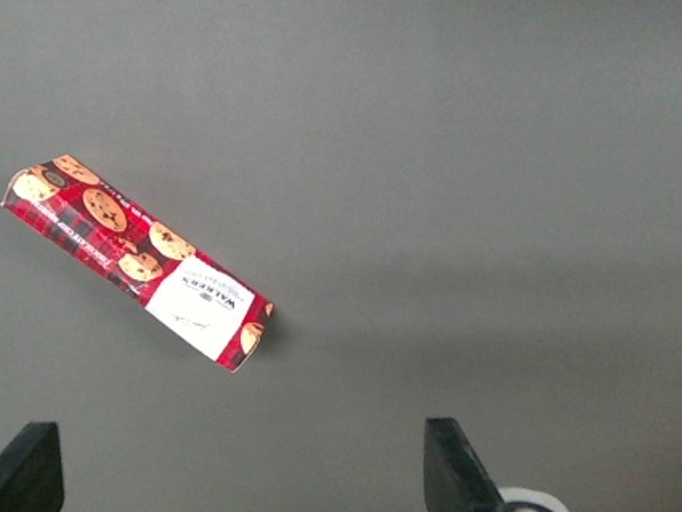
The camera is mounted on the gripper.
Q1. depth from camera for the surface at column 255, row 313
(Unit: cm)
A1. 51.9 cm.

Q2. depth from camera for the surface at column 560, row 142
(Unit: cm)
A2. 55.4 cm.

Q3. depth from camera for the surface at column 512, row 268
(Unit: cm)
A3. 57.7 cm.

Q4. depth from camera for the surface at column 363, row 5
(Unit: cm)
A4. 51.4 cm.

